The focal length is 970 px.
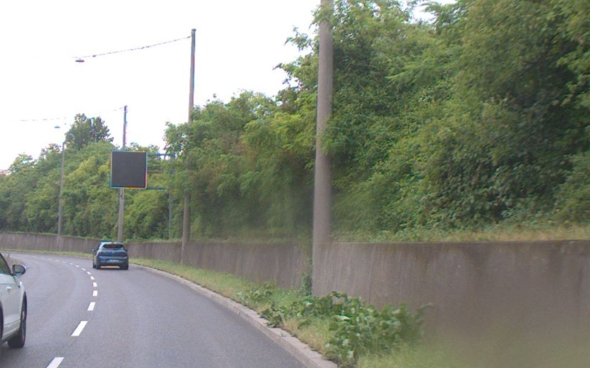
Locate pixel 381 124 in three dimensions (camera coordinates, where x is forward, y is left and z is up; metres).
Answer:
(20.45, -1.79, 1.17)

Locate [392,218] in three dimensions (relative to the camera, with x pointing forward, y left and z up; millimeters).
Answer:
(18979, -1861, -644)

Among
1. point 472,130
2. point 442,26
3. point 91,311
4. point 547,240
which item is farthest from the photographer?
point 91,311

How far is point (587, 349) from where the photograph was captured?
26.9ft

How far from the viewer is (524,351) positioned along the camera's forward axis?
9.22m

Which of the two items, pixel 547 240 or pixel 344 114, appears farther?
pixel 344 114

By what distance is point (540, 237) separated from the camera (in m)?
10.2

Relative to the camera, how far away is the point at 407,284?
14.0 meters

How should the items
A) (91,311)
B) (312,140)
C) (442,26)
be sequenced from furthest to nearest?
(312,140) → (91,311) → (442,26)

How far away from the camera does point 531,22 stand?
11353mm

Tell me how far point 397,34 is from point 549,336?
1436 centimetres

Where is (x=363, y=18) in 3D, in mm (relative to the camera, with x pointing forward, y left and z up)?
(20346, -1382, 3220)

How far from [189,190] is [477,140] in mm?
34914

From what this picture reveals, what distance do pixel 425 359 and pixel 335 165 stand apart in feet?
36.7

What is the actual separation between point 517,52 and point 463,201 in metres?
4.53

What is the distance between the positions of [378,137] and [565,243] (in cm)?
1145

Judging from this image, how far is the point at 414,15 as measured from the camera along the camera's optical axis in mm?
24809

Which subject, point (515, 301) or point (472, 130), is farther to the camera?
point (472, 130)

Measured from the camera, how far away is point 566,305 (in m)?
8.70

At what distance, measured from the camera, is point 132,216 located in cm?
7329

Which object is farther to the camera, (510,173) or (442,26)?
(442,26)

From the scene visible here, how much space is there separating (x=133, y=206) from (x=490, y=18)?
64301mm

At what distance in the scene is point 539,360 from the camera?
8.90m
